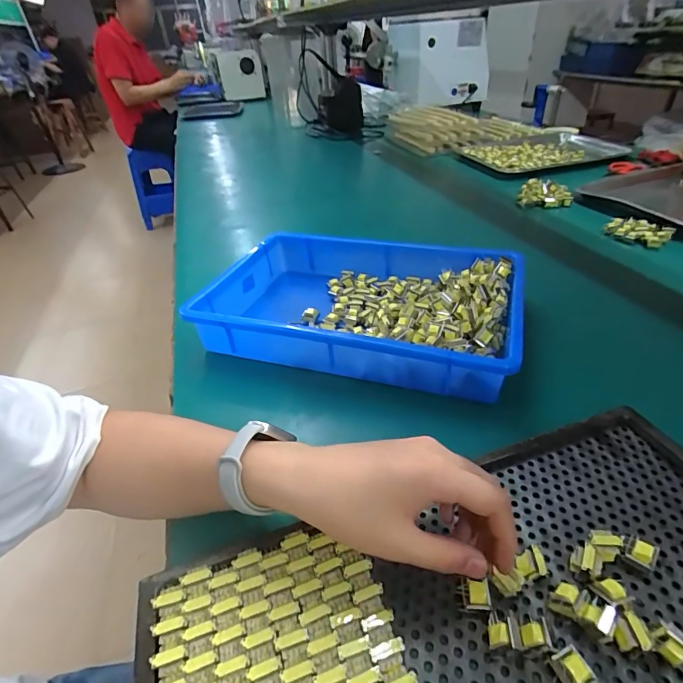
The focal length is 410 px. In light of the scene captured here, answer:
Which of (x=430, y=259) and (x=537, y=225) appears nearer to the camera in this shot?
(x=430, y=259)

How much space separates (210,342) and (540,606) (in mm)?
407

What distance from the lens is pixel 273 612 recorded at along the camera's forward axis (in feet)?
0.847

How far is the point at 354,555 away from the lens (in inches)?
11.11

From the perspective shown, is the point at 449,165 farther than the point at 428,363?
Yes

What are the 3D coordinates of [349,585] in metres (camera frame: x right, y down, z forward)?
(0.006, 0.159, 0.266)

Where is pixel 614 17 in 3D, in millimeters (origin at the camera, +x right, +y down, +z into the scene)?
(1262, -1495, 1895)

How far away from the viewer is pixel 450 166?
44.20 inches

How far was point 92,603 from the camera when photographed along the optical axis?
951mm

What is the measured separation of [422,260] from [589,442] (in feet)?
1.019

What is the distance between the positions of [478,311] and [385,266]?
0.612 ft

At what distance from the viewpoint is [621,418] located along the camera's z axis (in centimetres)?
36.4

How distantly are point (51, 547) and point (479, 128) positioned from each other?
1539 mm

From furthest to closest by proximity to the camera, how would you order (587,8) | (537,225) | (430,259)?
(587,8)
(537,225)
(430,259)

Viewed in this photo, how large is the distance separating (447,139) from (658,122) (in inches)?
70.63

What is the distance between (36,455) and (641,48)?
267.1 centimetres

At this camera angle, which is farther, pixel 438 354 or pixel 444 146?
pixel 444 146

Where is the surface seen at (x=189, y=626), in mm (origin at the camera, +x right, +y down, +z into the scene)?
(-93, 176, 256)

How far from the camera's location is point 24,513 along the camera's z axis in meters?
0.307

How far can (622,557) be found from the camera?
10.68 inches

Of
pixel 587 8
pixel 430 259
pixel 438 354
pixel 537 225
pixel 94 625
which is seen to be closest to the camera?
pixel 438 354

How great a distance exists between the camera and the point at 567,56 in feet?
7.264

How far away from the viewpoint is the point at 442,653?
24.6cm
